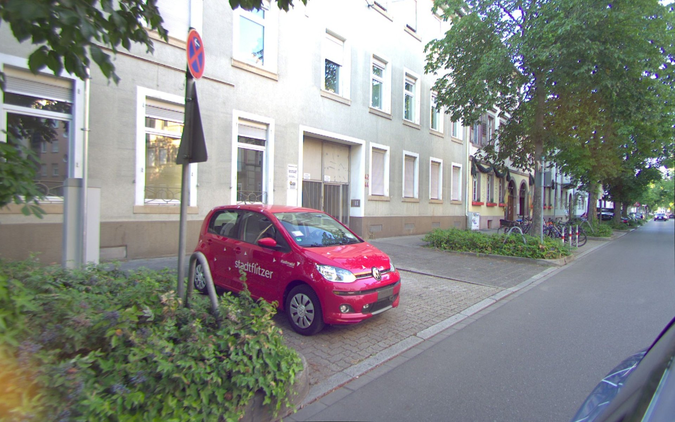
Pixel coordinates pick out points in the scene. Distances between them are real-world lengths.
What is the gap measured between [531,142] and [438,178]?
5106 millimetres

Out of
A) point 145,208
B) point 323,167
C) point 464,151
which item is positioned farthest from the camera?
point 464,151

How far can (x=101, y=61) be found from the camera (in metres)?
1.85

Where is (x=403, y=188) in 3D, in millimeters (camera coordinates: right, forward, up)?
(3196, 15879, 809)

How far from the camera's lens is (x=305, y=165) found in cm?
1247

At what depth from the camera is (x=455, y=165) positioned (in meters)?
20.2

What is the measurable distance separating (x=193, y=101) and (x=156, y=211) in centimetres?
589

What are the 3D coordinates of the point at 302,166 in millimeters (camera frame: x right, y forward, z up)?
(-1018, 11716, 1302)

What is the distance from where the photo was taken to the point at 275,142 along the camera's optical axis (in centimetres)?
1075

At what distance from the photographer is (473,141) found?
21.7 metres

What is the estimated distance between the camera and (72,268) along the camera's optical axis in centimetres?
493

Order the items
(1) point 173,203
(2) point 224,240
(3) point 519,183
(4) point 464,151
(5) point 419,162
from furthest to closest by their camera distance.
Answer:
(3) point 519,183
(4) point 464,151
(5) point 419,162
(1) point 173,203
(2) point 224,240

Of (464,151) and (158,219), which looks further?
(464,151)

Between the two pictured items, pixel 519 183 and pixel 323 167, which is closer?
pixel 323 167

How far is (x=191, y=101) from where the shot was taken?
10.6 feet

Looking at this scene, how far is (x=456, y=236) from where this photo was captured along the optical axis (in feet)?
38.7

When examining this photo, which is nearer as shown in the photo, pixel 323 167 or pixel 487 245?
pixel 487 245

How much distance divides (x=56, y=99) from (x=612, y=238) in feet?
79.7

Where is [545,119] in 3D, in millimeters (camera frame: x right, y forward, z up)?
(7055, 11599, 2796)

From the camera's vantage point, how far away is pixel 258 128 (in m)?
10.5

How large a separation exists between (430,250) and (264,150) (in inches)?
242

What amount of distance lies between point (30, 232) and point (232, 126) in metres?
5.04

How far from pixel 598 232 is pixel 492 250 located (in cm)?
1347
